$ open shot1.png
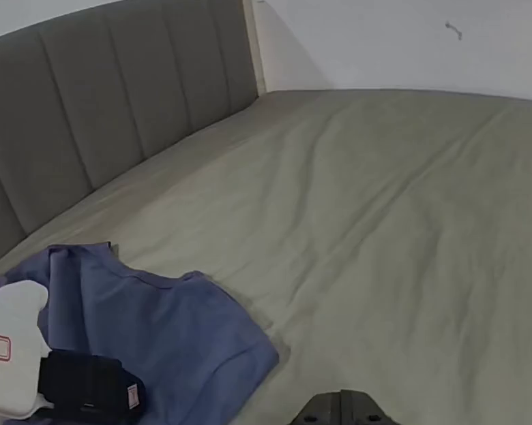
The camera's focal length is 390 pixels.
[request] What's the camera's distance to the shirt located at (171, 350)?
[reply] approximately 33.4 cm
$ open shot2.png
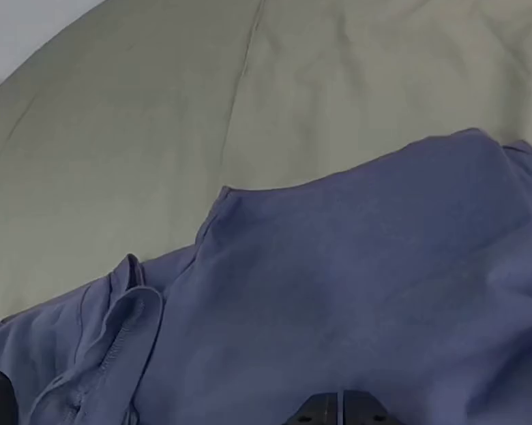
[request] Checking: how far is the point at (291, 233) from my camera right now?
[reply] approximately 19.8 cm
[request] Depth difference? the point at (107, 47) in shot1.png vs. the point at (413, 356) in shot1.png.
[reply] approximately 45.2 cm
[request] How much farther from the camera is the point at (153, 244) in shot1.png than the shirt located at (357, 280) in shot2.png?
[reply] 33.9 cm
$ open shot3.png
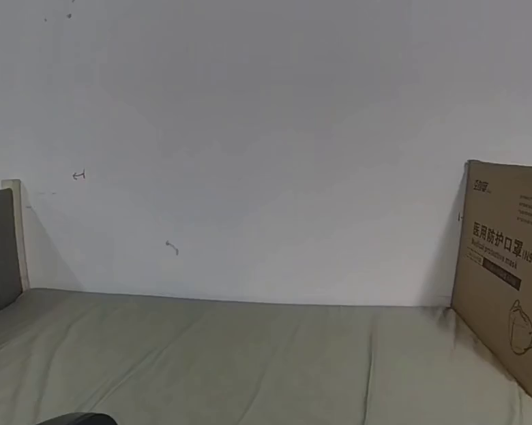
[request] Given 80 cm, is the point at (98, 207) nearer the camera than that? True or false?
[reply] false
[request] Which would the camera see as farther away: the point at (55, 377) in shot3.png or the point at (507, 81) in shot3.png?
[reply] the point at (507, 81) in shot3.png
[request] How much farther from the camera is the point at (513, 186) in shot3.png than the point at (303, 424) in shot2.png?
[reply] 75.1 cm
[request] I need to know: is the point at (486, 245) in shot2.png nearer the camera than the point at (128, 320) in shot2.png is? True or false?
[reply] true
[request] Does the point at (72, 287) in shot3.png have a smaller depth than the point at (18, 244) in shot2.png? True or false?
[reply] false
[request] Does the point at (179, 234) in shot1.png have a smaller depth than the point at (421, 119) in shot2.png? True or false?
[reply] false
